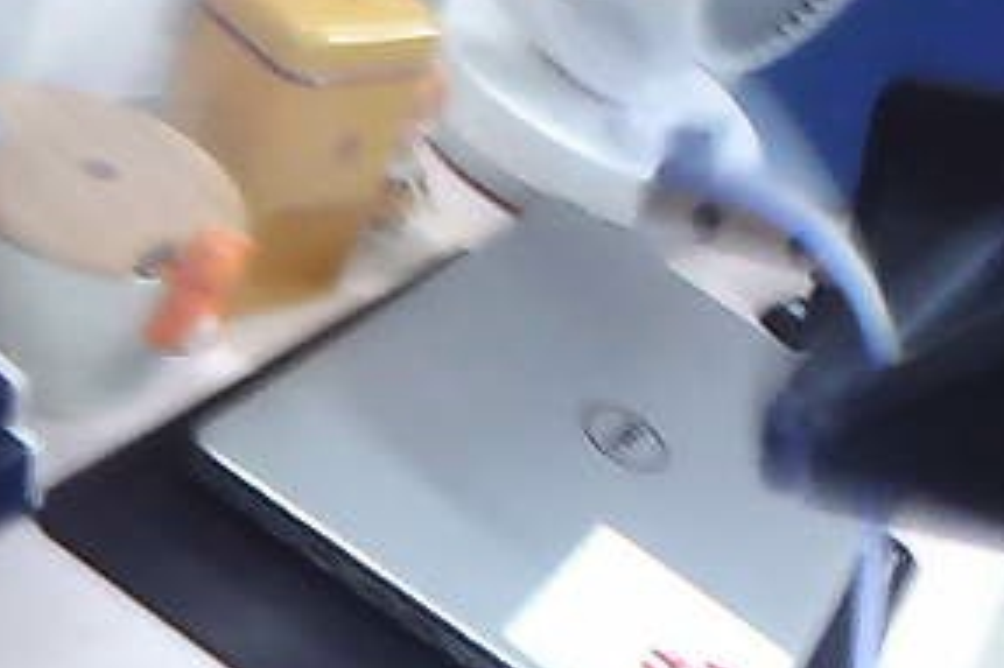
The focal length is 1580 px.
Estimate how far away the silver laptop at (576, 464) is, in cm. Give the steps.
Real size ~ 23.0 cm
Endpoints: (364, 320), (824, 632)
Size in the image = sqrt((824 - 364)**2 + (632 - 320)**2) = 556 px
Depth = focal length * real size / size in the image = 1580 * 23.0 / 556 = 65.4 cm
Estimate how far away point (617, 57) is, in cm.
84.3
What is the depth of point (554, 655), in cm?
56.2
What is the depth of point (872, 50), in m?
2.618
